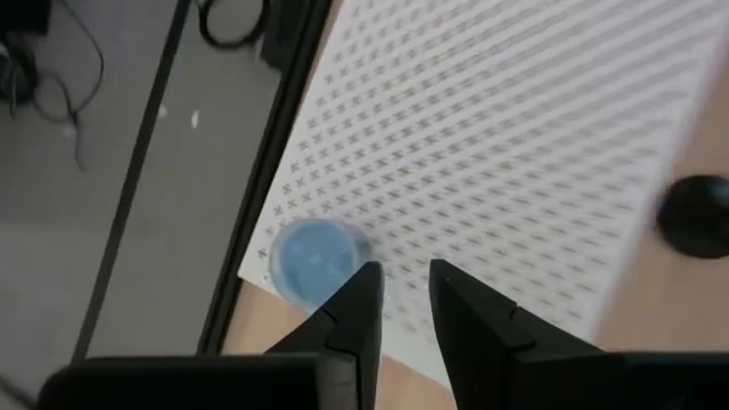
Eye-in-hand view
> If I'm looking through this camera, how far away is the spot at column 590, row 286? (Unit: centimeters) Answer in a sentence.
In this image, the depth of the spot at column 590, row 286 is roughly 19.8 cm.
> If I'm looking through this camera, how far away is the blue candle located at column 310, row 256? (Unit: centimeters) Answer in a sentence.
In this image, the depth of the blue candle located at column 310, row 256 is roughly 20.4 cm.
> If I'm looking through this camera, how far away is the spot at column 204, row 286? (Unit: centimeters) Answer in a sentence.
In this image, the depth of the spot at column 204, row 286 is roughly 133.5 cm.
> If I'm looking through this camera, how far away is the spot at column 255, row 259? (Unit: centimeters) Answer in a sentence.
In this image, the depth of the spot at column 255, row 259 is roughly 25.7 cm.
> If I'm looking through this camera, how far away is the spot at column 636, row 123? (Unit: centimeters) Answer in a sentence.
In this image, the depth of the spot at column 636, row 123 is roughly 19.6 cm.
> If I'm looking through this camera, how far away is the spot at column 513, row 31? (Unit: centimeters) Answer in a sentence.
In this image, the depth of the spot at column 513, row 31 is roughly 21.7 cm.
